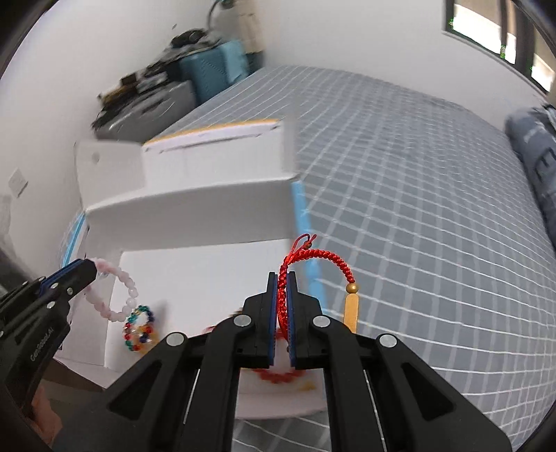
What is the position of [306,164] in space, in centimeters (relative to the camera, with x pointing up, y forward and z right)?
(13.9, 46.6, 5.2)

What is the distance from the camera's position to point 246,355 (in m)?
0.062

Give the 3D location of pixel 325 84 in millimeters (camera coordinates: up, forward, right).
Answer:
(631, 791, 184)

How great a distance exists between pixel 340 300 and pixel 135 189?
0.461 meters

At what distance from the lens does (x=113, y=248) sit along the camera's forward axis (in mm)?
297

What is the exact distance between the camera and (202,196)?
24.5cm

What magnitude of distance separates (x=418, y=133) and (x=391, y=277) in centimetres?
58.5

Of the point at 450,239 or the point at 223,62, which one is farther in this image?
the point at 223,62

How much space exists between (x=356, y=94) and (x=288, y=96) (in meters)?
0.286

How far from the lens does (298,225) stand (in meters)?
0.205

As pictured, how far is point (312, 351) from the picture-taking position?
0.209 ft

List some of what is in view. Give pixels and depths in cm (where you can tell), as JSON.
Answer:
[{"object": "multicoloured bead ring", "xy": [139, 328]}, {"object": "red braided cord bracelet", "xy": [323, 257]}, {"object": "grey checked cover", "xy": [416, 208], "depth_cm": 37.4}]

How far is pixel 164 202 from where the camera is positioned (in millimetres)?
245

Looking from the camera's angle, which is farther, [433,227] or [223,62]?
[223,62]

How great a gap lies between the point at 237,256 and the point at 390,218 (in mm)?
275

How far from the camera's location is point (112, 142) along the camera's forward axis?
0.297m

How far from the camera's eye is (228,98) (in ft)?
2.536

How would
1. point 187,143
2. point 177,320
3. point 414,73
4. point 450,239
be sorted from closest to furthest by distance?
point 177,320
point 450,239
point 187,143
point 414,73
